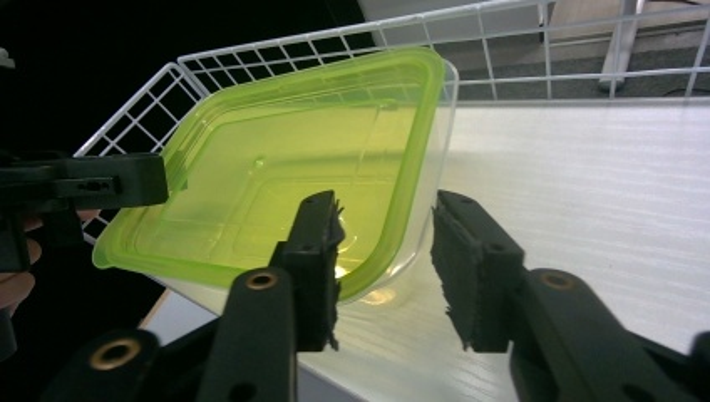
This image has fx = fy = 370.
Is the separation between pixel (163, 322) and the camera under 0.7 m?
yes
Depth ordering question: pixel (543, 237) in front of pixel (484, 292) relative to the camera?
no
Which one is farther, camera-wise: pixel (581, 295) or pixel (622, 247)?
pixel (622, 247)
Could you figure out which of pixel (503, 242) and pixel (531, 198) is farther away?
pixel (531, 198)
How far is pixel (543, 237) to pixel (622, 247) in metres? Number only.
0.050
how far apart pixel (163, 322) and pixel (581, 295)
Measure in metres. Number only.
0.537
